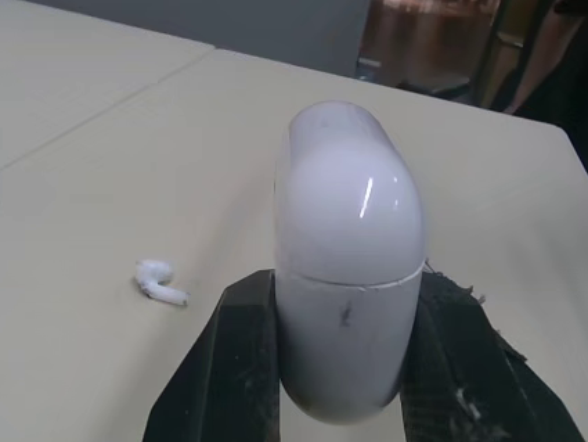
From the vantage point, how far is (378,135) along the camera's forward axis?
8.1 cm

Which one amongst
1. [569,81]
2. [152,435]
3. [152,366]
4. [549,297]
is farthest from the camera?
[569,81]

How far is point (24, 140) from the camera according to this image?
0.347 m

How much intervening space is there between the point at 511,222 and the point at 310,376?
0.322 metres

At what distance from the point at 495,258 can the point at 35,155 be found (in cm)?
28.5

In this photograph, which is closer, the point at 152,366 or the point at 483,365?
the point at 483,365

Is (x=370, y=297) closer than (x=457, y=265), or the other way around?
(x=370, y=297)

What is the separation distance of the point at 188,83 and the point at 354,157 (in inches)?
17.68

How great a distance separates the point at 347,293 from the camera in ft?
0.225

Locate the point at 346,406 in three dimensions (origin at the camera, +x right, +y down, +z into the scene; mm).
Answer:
(7, 26, 75)

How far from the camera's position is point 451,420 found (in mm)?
62

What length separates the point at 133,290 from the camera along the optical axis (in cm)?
24.0

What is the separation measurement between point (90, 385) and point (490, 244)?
239 millimetres

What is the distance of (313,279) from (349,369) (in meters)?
0.013

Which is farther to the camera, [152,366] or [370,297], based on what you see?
[152,366]

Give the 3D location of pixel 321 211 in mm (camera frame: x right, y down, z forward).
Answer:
(3, -1, 68)

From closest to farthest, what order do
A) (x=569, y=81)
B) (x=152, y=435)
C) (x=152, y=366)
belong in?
(x=152, y=435), (x=152, y=366), (x=569, y=81)

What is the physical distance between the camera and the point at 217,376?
6.4 centimetres

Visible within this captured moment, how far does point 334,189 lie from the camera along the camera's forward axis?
0.068 m

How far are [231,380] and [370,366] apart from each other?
20mm

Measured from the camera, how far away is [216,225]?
29.5cm

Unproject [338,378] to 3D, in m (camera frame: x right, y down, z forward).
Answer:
(0.006, 0.021, 0.073)

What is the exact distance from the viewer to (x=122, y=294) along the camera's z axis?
0.237m
